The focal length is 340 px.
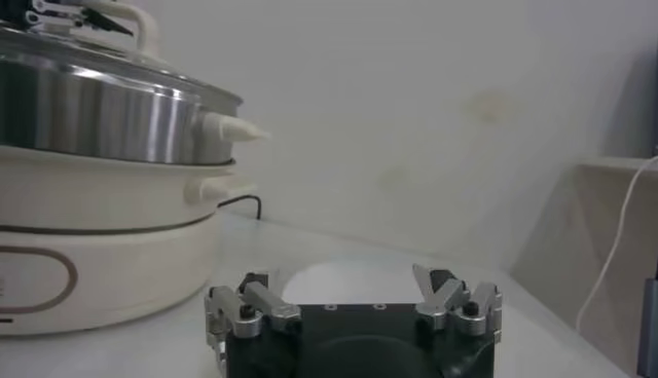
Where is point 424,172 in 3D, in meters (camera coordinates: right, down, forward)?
(0.184, -0.042, 0.687)

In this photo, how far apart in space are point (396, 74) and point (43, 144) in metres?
0.568

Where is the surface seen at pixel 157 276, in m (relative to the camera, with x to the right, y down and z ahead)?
(-0.159, 0.076, 0.308)

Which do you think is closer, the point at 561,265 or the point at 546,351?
the point at 546,351

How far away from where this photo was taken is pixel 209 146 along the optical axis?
32.1 centimetres

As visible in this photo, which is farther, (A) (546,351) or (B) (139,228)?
(A) (546,351)

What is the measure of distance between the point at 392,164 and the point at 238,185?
0.412 metres

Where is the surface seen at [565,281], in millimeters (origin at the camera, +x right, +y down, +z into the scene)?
(487, 186, 706)

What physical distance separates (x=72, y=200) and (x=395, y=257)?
519mm

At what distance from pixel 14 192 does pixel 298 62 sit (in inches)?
20.38

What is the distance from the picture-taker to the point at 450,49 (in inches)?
25.49

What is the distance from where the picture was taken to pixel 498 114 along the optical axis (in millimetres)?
662

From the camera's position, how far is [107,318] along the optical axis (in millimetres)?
286

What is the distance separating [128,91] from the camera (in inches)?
9.95

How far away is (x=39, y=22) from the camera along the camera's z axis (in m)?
0.309

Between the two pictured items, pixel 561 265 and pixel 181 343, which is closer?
pixel 181 343

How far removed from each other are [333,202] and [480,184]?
0.299 meters

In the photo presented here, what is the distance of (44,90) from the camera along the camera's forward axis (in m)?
0.227

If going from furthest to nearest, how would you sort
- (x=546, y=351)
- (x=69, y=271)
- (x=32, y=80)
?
(x=546, y=351) > (x=69, y=271) > (x=32, y=80)

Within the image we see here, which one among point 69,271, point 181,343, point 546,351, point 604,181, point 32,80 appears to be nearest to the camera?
point 32,80

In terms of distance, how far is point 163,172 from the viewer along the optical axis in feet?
0.930

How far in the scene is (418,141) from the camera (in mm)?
678

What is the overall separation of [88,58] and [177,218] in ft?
0.466
